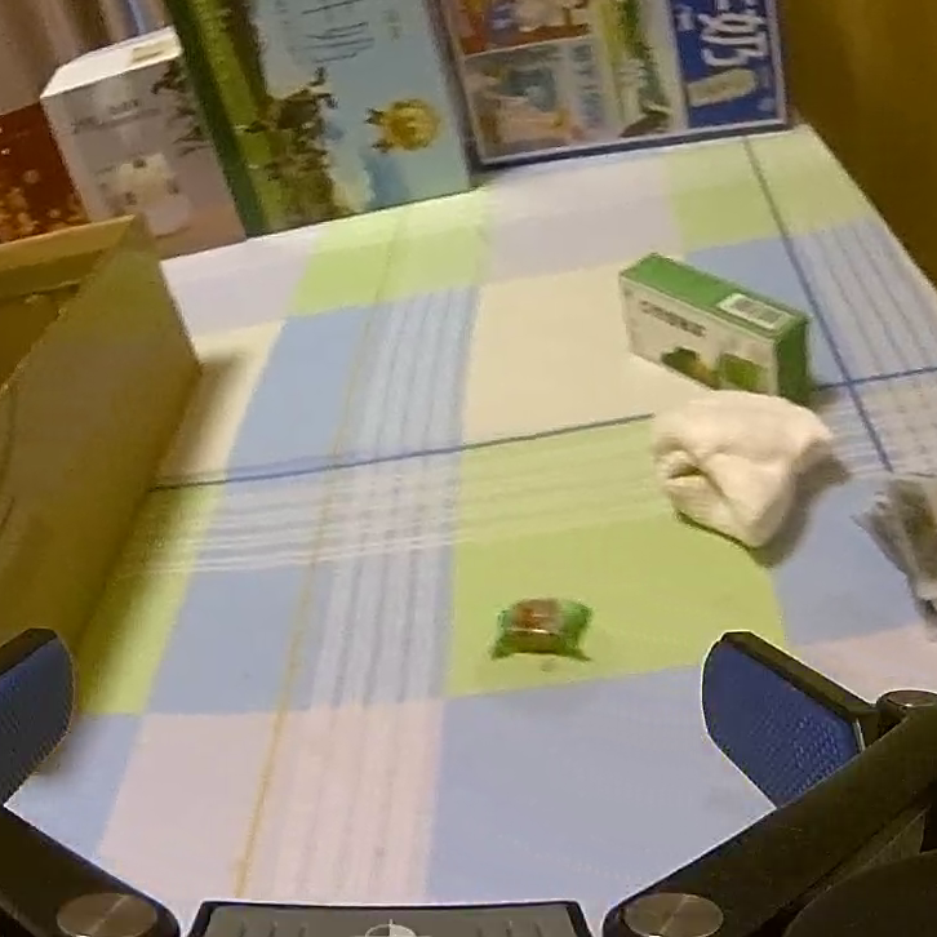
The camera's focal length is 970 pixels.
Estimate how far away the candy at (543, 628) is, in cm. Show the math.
Physical size ≈ 4.1 cm
Endpoints: (497, 628), (589, 628)
Size in pixels = 589 − 497 = 92 px
Distance from the camera = focal length × physical size ÷ size in pixels = 970 × 4.1 ÷ 92 = 43.2 cm
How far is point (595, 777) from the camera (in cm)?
35.4
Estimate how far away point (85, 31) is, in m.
1.66
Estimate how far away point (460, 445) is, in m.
0.55
